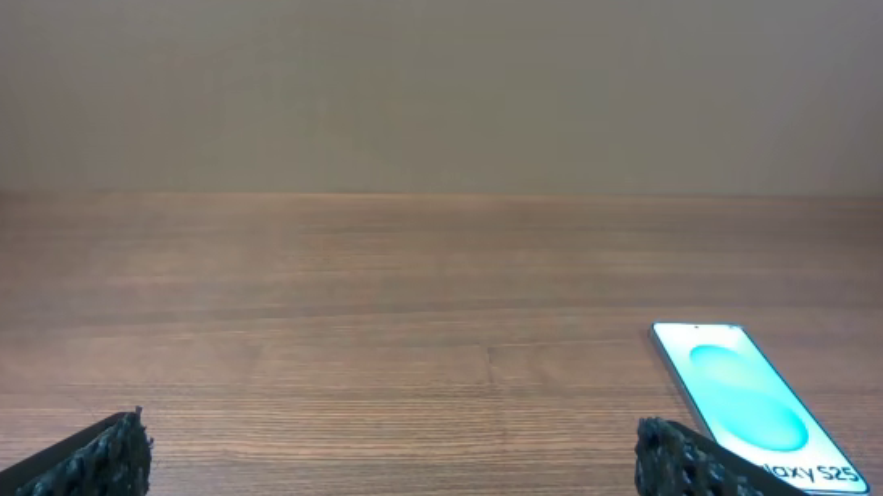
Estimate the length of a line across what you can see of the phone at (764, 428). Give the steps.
Physical size ≈ 14.2 cm
Edge pixels: (680, 324), (817, 493)
Apparent size = √((817 − 680)² + (493 − 324)²) = 218 px
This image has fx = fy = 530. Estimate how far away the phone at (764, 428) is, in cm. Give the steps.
Distance = focal length × physical size ÷ apparent size = 530 × 14.2 ÷ 218 = 34.5 cm
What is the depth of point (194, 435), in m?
0.312
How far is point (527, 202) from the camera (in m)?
0.613
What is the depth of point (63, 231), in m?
0.536
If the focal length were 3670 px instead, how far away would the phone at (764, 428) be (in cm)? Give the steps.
Distance = focal length × physical size ÷ apparent size = 3670 × 14.2 ÷ 218 = 239.1 cm
